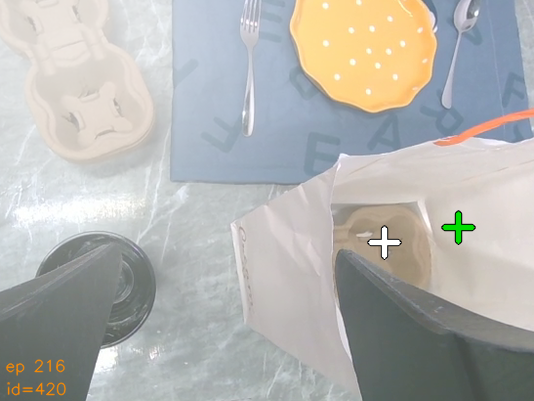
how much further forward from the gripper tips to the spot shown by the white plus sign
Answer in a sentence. The axial distance from the jaws to the spot shown by the white plus sign is 181 mm.
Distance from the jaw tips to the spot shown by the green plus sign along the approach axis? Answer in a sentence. Moving straight along its axis, the tool tip reaches the level of the spot shown by the green plus sign after 152 mm.
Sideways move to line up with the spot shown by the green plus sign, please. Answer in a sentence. With respect to the gripper tips, the lateral displacement of the spot shown by the green plus sign is 223 mm to the right.
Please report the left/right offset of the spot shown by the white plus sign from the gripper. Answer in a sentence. Measured sideways from the fingers, the position of the spot shown by the white plus sign is 174 mm to the right.
